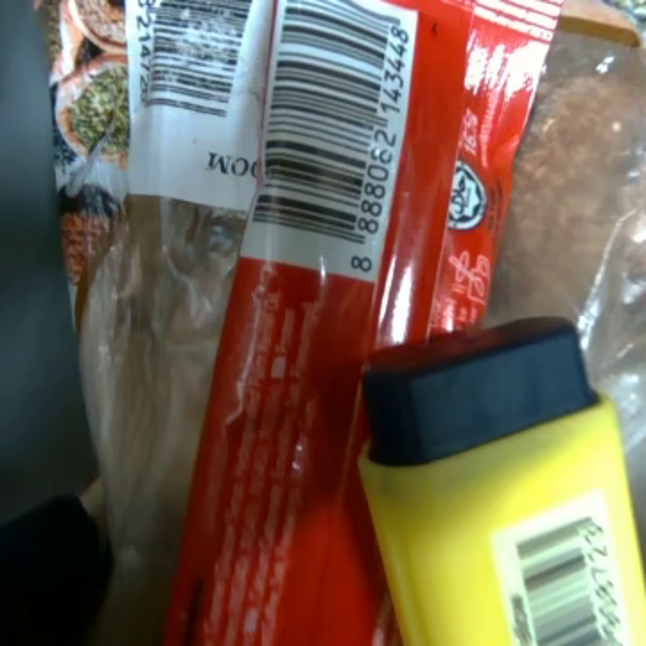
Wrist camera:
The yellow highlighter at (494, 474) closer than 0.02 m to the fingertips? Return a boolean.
False

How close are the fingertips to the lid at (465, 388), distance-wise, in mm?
54

